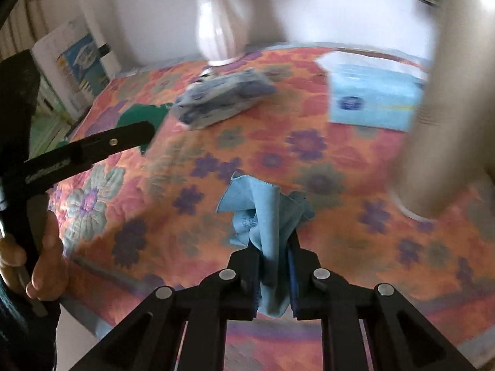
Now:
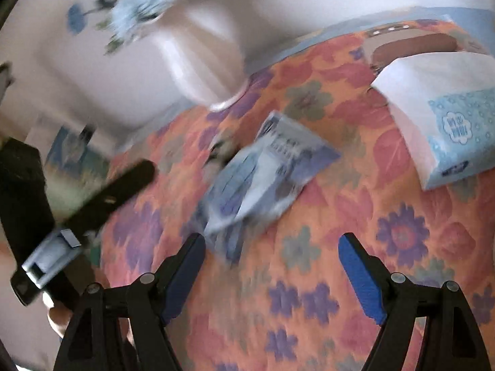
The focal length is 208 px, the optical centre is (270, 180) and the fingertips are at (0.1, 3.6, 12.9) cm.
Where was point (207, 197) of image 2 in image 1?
[183, 94]
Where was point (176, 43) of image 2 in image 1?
[211, 8]
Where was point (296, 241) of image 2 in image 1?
[230, 133]
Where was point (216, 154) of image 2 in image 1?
[200, 80]
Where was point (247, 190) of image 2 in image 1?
[213, 89]
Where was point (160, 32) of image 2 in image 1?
out of view
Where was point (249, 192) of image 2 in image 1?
[214, 90]
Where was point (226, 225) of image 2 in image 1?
[192, 103]
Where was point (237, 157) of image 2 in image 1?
[214, 78]
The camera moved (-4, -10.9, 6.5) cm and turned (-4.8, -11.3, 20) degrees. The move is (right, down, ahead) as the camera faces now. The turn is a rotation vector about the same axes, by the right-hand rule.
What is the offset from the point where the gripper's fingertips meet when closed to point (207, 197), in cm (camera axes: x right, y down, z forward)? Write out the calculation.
In image 1: (183, 94)
Lens distortion: too large to triangulate
Depth by eye ≈ 17.5 cm
Right of the camera ≈ -5.5 cm
Down from the camera ≈ 1.5 cm
From the fingertips = (right, down, depth) - fingertips = (-5.5, 1.5, 17.5) - (0.1, 3.6, 12.9) = (-5.6, -2.1, 4.6) cm
Between the fingers? no
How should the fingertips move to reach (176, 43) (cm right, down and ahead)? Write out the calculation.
In image 1: (211, 8)
Lens distortion: too large to triangulate
Depth by eye ≈ 18.9 cm
Right of the camera ≈ -11.1 cm
Down from the camera ≈ -16.2 cm
From the fingertips = (right, down, depth) - fingertips = (-11.1, -16.2, 18.9) - (0.1, 3.6, 12.9) = (-11.2, -19.8, 6.0) cm
Between the fingers? no
